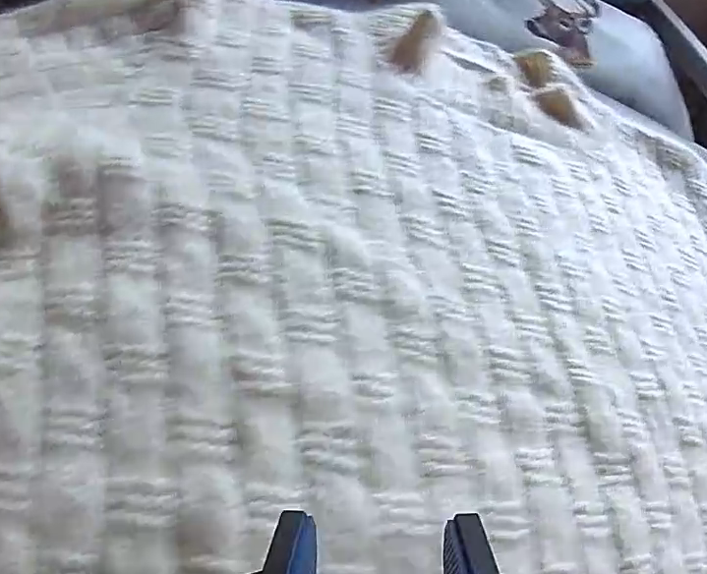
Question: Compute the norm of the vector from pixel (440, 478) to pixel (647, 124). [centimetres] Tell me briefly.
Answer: Straight-line distance, pixel (440, 478) to pixel (647, 124): 42.1 cm.

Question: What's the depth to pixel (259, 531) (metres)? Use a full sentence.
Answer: Measured from the camera, pixel (259, 531) is 0.133 m away.

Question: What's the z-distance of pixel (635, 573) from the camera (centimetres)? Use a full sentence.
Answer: The depth of pixel (635, 573) is 16.4 cm.

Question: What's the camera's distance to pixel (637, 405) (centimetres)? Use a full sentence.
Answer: Along the camera's viewing axis, pixel (637, 405) is 21.2 cm out.

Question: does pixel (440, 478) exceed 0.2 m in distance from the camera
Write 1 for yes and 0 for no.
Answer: 0

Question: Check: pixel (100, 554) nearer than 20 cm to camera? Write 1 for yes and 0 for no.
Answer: 1

